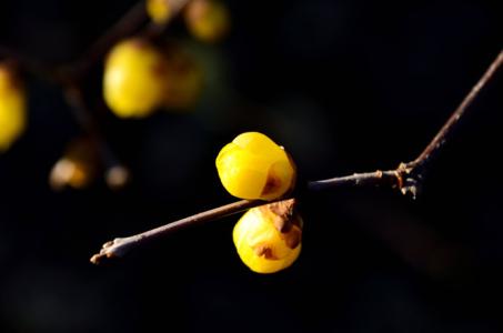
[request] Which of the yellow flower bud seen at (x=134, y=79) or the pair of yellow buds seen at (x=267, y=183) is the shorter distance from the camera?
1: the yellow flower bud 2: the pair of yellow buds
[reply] 2
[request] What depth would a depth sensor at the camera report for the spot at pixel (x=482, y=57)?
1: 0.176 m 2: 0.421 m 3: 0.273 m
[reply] 3
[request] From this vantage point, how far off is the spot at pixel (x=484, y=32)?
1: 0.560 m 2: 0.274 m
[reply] 2
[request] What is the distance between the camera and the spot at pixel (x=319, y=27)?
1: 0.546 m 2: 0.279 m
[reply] 2
